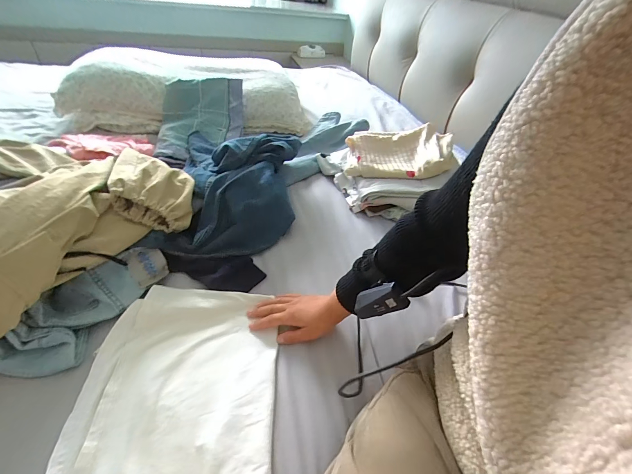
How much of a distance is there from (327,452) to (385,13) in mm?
1541

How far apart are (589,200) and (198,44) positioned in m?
2.45

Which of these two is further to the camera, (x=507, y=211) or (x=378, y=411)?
(x=378, y=411)

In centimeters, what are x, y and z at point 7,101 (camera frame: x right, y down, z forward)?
(-102.5, -45.1, 100.9)

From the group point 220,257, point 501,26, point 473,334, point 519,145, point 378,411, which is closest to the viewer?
point 519,145

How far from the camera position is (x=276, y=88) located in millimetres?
1082

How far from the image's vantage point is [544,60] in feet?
0.53

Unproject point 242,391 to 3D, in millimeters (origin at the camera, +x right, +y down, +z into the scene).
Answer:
(-104, 219, 429)

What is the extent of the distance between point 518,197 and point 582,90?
0.186 feet

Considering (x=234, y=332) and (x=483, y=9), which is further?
(x=483, y=9)

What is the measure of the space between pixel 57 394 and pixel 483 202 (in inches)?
21.73

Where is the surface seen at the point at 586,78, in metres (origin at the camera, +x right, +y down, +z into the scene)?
(0.132, -0.077, 0.148)

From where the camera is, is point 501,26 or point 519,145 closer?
point 519,145

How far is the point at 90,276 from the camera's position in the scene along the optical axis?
20.39 inches

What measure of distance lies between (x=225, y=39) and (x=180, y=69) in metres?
1.06

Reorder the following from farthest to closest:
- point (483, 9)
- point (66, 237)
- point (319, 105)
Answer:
point (319, 105)
point (483, 9)
point (66, 237)

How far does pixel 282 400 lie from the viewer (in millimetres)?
440

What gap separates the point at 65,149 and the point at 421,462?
90.6 cm

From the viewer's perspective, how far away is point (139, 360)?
1.486 ft

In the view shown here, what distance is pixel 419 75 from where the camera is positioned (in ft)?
3.81

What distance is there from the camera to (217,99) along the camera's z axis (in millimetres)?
1001

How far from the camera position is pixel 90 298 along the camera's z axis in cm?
50.3

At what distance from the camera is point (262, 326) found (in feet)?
1.68
